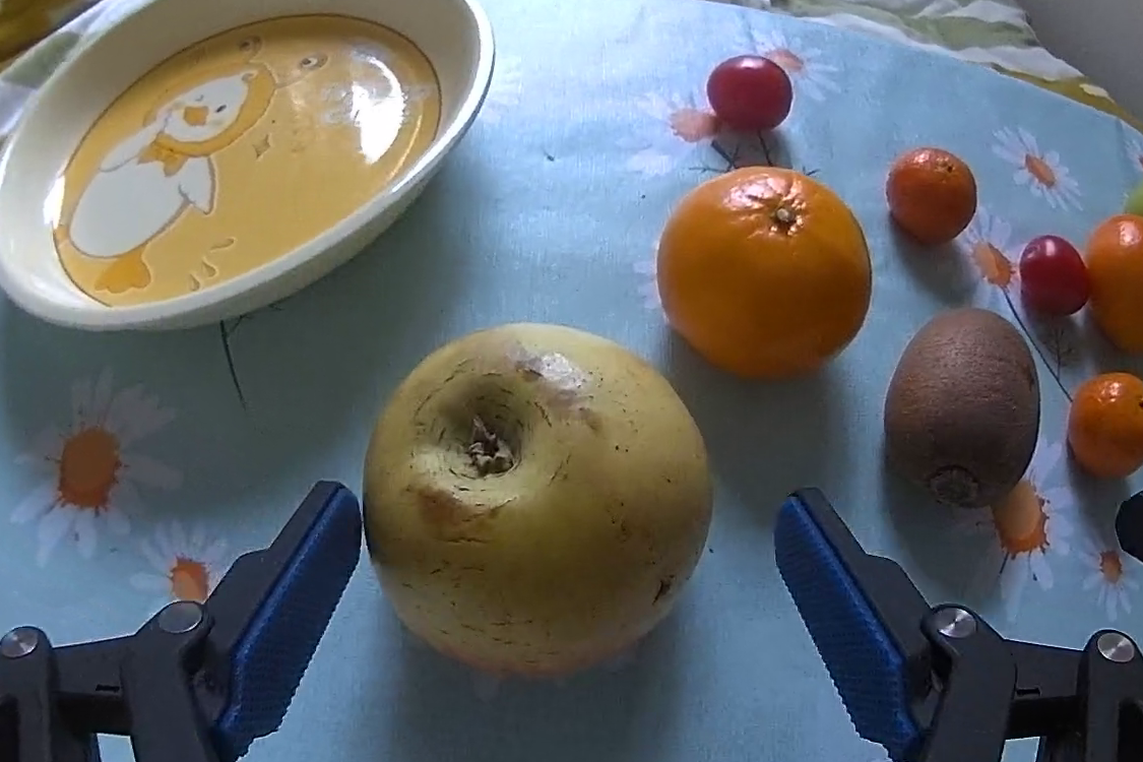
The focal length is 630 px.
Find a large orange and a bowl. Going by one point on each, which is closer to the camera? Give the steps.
Large orange: at (764, 256), depth ≈ 14.1 cm
Bowl: at (239, 137), depth ≈ 20.4 cm
Comparison: 14.1 < 20.4
Answer: large orange
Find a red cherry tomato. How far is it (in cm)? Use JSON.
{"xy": [747, 91], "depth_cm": 21.5}
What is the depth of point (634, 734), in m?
0.12
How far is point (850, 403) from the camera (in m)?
0.17
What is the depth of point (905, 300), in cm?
19.4
